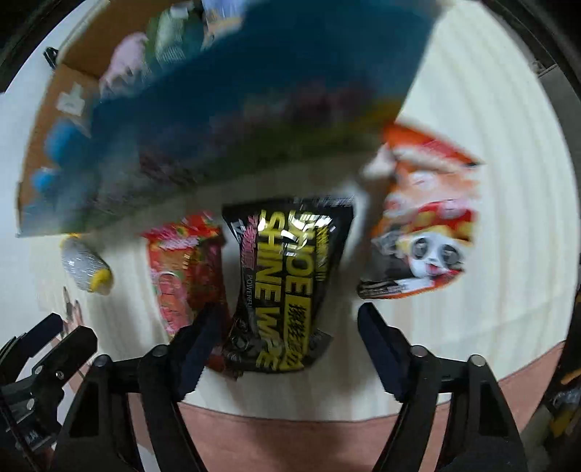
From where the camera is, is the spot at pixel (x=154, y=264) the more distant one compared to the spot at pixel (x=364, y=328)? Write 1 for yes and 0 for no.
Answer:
1
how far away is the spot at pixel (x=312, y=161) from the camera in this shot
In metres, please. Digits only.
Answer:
0.141
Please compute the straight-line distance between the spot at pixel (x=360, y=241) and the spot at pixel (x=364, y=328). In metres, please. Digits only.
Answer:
0.060
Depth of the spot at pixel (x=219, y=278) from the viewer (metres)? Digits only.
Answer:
0.152
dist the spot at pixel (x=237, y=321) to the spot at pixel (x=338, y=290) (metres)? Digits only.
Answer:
0.069
